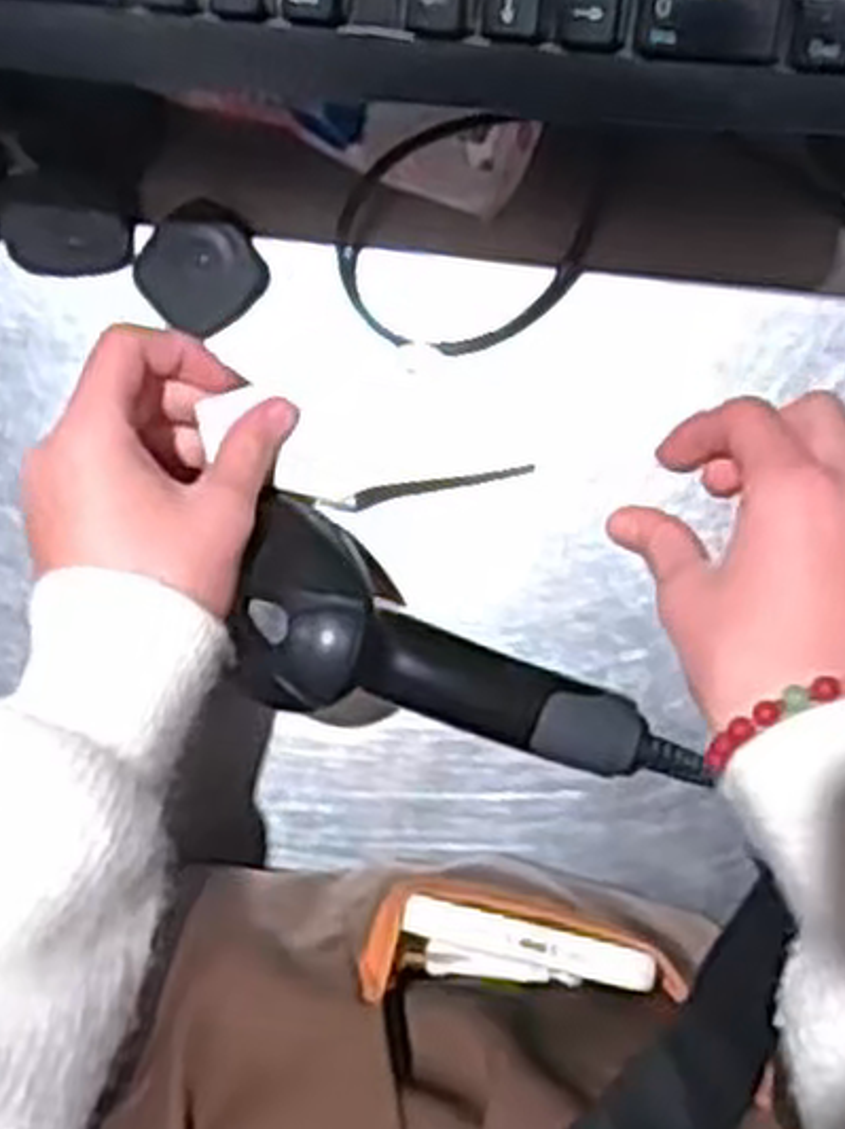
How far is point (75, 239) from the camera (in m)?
0.571
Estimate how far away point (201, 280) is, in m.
0.559
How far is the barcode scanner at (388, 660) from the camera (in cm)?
54.5
